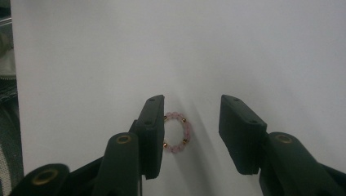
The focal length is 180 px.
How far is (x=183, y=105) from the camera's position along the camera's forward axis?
13.2cm

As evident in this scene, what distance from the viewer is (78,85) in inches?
4.94

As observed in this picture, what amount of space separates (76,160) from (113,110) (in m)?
0.035

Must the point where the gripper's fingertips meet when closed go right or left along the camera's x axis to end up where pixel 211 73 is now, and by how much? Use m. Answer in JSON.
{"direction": "right", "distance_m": 0.022}

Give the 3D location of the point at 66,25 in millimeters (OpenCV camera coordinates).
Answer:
(-95, -65, 157)

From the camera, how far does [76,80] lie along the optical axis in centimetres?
12.8

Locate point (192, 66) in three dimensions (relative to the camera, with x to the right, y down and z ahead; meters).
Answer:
(0.016, -0.025, 0.141)

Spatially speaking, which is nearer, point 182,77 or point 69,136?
point 69,136

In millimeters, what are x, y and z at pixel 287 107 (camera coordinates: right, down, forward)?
(85, 7, 131)

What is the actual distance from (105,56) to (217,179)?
125 millimetres

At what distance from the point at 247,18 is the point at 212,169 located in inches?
5.16

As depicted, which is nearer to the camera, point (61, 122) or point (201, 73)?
point (61, 122)

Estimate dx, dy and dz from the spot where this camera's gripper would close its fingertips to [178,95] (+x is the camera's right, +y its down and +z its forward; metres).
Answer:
(-0.005, -0.009, 0.021)

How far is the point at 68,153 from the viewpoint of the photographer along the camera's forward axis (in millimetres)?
103

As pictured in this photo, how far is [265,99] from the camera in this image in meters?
0.133

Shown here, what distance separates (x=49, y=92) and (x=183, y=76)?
0.099 meters

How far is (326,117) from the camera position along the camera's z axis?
0.128 metres

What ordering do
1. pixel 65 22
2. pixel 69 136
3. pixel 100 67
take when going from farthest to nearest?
pixel 65 22 → pixel 100 67 → pixel 69 136

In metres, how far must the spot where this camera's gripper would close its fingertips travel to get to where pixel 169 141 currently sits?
0.029

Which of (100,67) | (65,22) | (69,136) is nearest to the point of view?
(69,136)

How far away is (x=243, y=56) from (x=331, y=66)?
0.229 ft

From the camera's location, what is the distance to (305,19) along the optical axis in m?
0.156

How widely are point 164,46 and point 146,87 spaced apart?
4.5 centimetres

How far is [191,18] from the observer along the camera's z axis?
157 millimetres

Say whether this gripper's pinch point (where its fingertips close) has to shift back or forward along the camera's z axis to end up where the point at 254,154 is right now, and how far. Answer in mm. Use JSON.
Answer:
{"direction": "back", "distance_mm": 43}

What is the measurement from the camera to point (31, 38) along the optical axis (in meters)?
0.153
